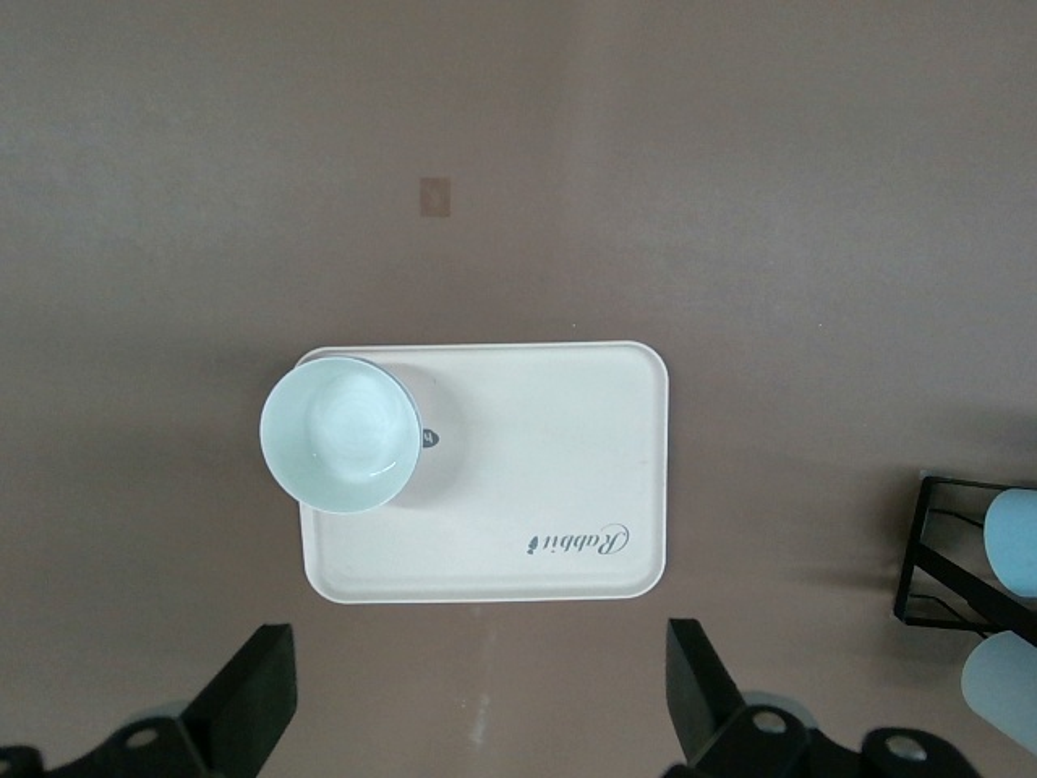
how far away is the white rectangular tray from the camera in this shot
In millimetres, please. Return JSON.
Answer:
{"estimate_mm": 526}
